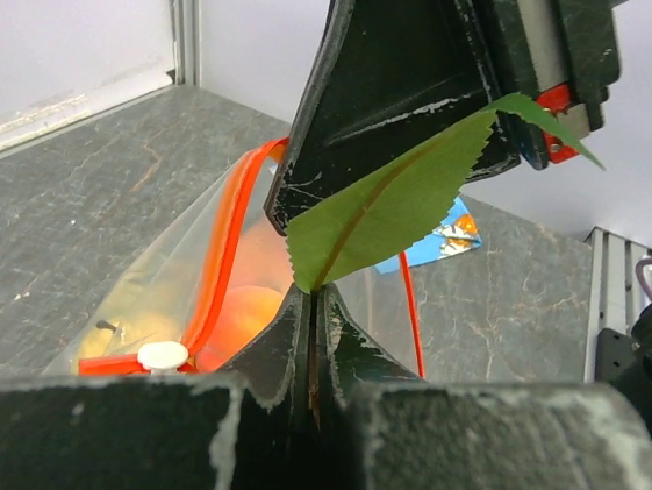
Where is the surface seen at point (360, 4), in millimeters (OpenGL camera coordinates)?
(9, 59, -109)

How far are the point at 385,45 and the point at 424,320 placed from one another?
1.265ft

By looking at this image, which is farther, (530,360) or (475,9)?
(530,360)

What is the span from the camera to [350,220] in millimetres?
110

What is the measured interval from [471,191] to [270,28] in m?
0.409

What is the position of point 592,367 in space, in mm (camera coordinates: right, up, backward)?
(269, -123, -460)

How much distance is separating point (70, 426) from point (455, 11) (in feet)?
0.367

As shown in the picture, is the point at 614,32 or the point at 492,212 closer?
the point at 614,32

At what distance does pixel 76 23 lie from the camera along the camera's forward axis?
619 millimetres

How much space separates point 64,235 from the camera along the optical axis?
0.476 metres

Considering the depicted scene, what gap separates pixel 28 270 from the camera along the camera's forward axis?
17.08 inches

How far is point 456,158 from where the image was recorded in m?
0.098

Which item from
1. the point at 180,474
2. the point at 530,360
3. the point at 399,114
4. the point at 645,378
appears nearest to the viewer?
the point at 180,474

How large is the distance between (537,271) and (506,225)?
8.8 centimetres

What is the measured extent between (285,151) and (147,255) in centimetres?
37.1

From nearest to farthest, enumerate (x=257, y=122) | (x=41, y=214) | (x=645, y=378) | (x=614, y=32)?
(x=614, y=32), (x=645, y=378), (x=41, y=214), (x=257, y=122)

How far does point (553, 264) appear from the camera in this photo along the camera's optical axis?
1.883 ft

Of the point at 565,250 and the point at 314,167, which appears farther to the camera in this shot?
the point at 565,250

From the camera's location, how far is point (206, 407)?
0.107 ft

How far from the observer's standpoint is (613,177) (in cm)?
59.8

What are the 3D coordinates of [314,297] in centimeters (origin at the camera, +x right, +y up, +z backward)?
(-0.3, -1.5, -12.7)

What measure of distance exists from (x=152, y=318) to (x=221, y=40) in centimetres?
54.8

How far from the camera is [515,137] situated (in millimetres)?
123
